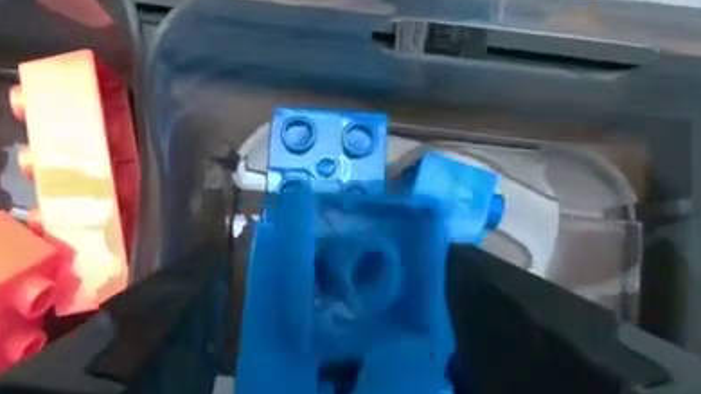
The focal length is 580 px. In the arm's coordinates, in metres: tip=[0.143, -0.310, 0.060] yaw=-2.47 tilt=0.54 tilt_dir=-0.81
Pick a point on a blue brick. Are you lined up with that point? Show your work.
Blue brick: pixel (338, 276)
Where the gripper would land: (343, 259)
Gap right in the picture ≈ -0.001 m
Gap up in the picture ≈ -0.003 m
Picture right, in the arm's axes = (cos(yaw), sin(yaw)) = (cos(-2.47), sin(-2.47)) = (-0.783, -0.622)
Picture up, in the arm's axes = (-sin(yaw), cos(yaw)) = (0.622, -0.783)
Move = gap right × picture right + gap up × picture up = -0.001 × (-0.783, -0.622) + (-0.003) × (0.622, -0.783) = (-0.001, 0.003) m
Goal = tip + move = (0.143, -0.310) + (-0.001, 0.003) = (0.142, -0.307) m
Distance to move = √((-0.001)² + 0.003²) = 0.003 m
Lined up (within 0.02 m)? 0.003 < 0.02, so yes
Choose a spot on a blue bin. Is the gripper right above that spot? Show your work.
Blue bin: pixel (683, 159)
Where the gripper would land: (343, 259)
Gap right in the picture ≈ 0.094 m
Gap up in the picture ≈ 0.028 m
Picture right, in the arm's axes = (cos(yaw), sin(yaw)) = (cos(-2.47), sin(-2.47)) = (-0.783, -0.622)
Picture up, in the arm's axes = (-sin(yaw), cos(yaw)) = (0.622, -0.783)
Move = gap right × picture right + gap up × picture up = 0.094 × (-0.783, -0.622) + 0.028 × (0.622, -0.783) = (-0.056, -0.080) m
Goal = tip + move = (0.143, -0.310) + (-0.056, -0.080) = (0.087, -0.390) m
Distance to move = √((-0.056)² + (-0.080)²) = 0.098 m
Lined up (within 0.02 m)? 0.098 ≥ 0.02, so no
